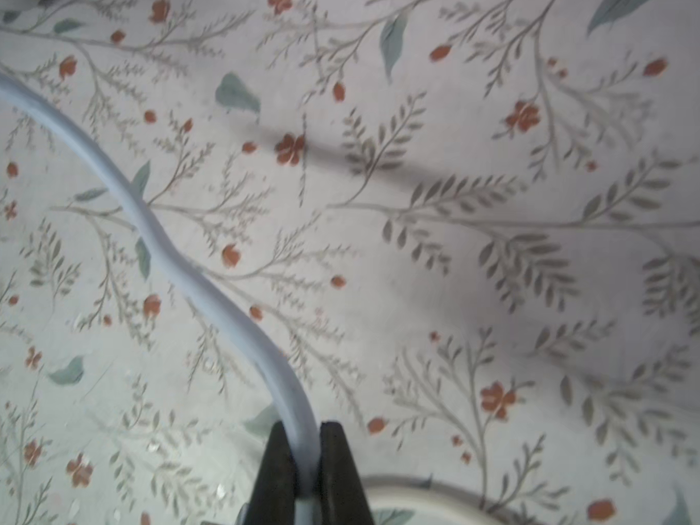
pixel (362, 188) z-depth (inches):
6.7
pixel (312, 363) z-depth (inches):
6.6
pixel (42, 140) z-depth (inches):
8.0
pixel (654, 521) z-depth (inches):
5.7
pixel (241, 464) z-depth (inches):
6.6
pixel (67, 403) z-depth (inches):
7.3
